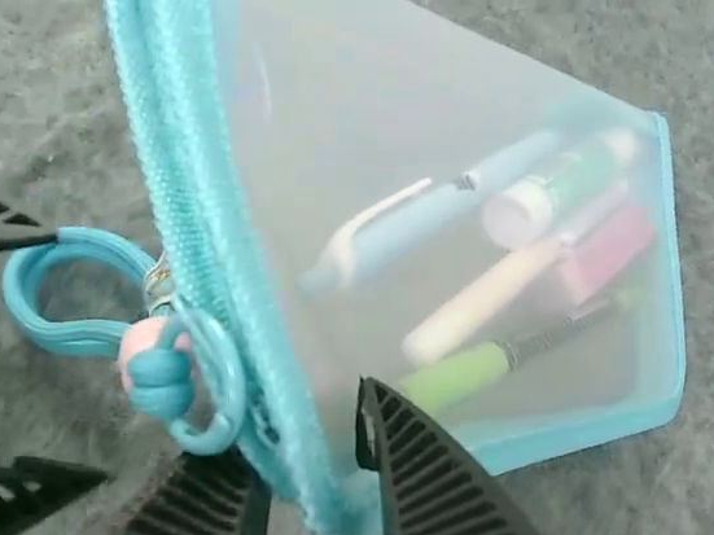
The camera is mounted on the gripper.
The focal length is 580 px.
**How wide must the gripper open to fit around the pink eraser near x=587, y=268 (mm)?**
19 mm

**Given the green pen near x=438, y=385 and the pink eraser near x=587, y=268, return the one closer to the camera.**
the green pen

